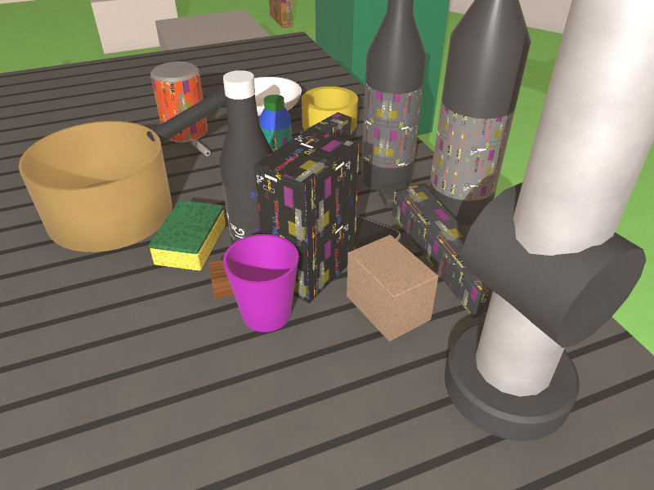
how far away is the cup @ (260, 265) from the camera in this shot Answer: 605 millimeters
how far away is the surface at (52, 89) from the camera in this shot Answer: 1064 millimeters
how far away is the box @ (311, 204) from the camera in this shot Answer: 544 millimeters
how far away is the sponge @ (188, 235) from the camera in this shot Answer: 666 millimeters
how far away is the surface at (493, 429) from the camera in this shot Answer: 488 millimeters
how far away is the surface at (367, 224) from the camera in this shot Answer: 722 millimeters
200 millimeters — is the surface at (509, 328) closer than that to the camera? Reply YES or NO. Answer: NO
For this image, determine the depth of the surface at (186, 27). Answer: 2659 millimeters
